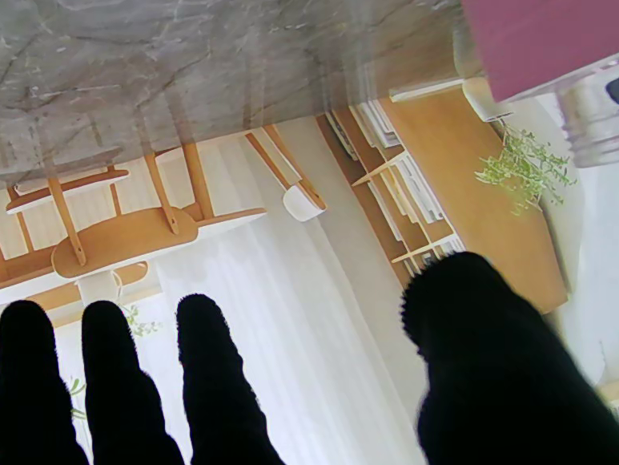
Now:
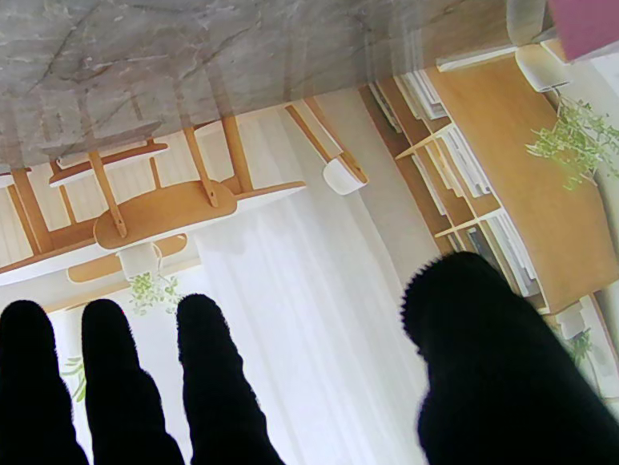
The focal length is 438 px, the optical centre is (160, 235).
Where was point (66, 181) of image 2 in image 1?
[24, 208]
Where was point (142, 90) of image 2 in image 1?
[96, 118]
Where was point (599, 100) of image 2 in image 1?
[541, 130]
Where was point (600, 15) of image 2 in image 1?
[523, 59]
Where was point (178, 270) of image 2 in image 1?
[138, 299]
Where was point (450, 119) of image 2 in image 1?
[403, 147]
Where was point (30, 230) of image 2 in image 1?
out of view
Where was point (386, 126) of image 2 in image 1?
[342, 153]
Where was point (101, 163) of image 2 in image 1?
[60, 189]
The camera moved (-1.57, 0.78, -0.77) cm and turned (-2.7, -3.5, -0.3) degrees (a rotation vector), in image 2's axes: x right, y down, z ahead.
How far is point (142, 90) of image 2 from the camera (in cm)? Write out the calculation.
Same point in image 1: (96, 118)
Lens distortion: small
Without the rotation = (96, 118) rotated by (2.7, 3.5, 0.3) degrees = (123, 96)
Parallax in x = 123 - 142 = -19 px
Pixels from centre = 123 - 160 = -37 px
Depth = (focal length * move right - pixels from centre * move ahead) / parallax = (438 * (-1.57) - (-37) * (-0.77)) / (-19) = (-687.66 - 28.49) / (-19) = -716.15 / (-19) = 37.7 cm
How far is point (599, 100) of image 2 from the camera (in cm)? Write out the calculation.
Same point in image 1: (541, 130)
Lens distortion: too large to triangulate
Depth ~ 61.7 cm
